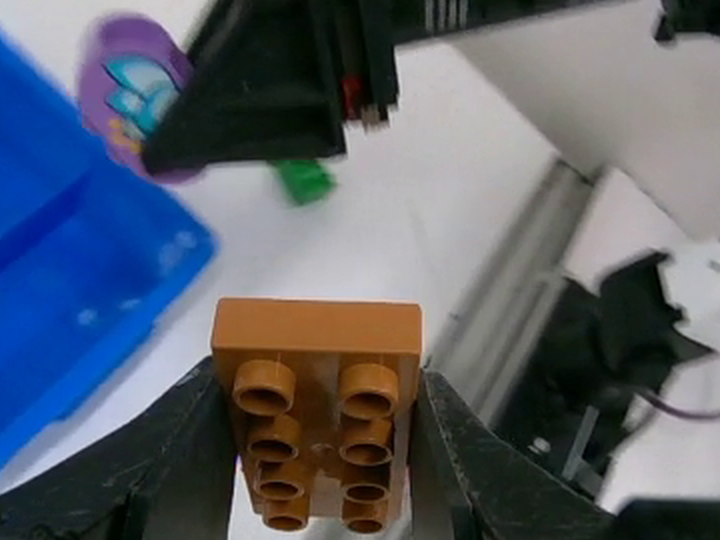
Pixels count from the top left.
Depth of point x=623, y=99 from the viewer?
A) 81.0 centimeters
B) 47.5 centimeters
A
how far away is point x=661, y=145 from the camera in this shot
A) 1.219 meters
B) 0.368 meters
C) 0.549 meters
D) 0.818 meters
D
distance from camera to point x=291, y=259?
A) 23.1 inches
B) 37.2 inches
A
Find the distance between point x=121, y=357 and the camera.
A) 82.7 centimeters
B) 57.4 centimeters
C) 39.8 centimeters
C
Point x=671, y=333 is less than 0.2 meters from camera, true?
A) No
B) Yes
A
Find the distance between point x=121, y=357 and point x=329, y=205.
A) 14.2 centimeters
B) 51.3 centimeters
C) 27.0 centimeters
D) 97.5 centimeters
C
